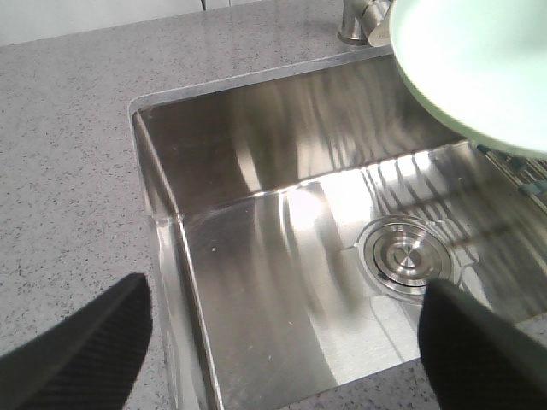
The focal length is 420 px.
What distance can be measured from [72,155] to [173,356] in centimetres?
22.1

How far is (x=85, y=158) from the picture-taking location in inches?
15.61

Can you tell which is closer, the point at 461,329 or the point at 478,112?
the point at 461,329

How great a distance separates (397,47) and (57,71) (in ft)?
1.290

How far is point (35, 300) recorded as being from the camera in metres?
0.301

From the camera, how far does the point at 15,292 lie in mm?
306

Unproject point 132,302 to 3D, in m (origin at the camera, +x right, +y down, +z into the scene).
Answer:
(-0.029, 0.026, 0.094)

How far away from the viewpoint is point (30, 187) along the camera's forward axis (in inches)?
14.72

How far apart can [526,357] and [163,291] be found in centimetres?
25.8

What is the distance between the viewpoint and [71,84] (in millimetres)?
480

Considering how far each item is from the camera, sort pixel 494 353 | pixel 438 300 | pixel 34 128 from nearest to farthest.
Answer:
pixel 494 353, pixel 438 300, pixel 34 128

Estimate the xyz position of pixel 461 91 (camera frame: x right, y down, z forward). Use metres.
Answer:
(0.133, -0.064, 0.281)

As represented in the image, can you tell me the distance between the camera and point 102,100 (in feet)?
1.500

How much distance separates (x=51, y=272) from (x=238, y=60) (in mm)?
315

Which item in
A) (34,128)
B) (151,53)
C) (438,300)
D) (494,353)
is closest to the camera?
(494,353)

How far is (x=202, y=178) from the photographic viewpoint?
0.546 m

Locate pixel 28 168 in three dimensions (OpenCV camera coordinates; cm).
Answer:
(-21.5, -1.8, 39.0)

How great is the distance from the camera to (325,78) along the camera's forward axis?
0.485m

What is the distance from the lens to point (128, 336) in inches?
3.64

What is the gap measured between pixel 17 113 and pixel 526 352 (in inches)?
19.44

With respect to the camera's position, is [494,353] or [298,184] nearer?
[494,353]

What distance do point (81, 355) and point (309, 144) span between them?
1.643 feet

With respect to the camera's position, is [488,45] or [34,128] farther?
[34,128]
